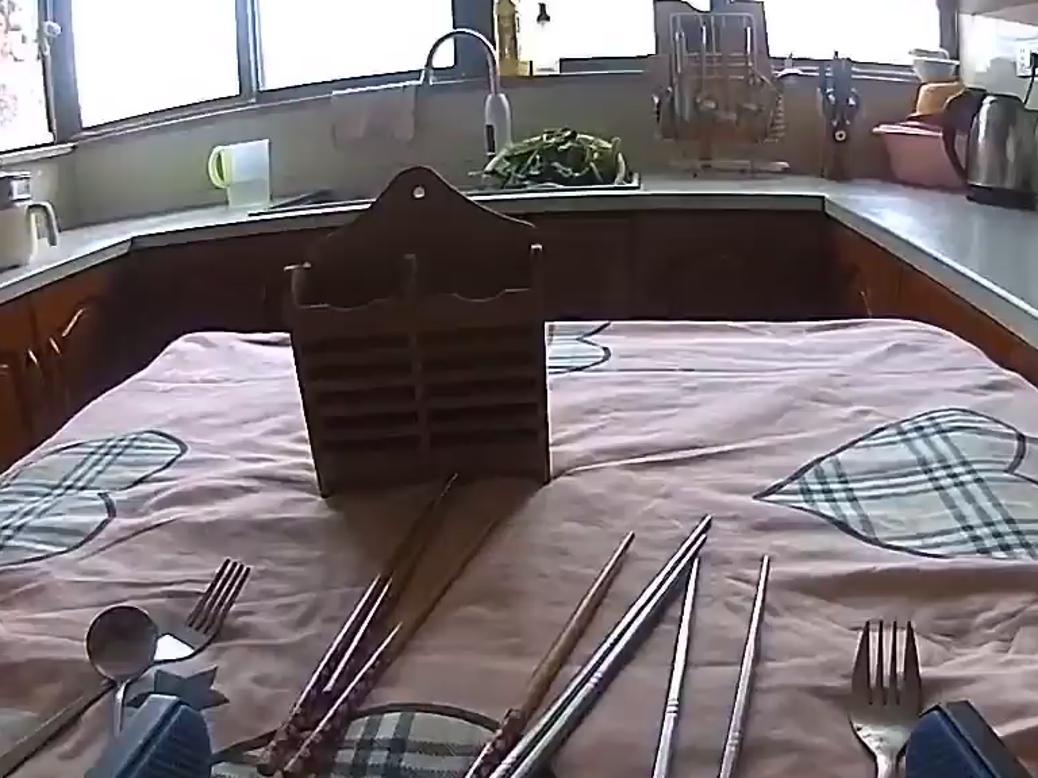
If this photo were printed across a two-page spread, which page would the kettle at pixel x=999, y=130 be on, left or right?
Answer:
right
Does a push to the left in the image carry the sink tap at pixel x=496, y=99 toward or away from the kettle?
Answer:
away from
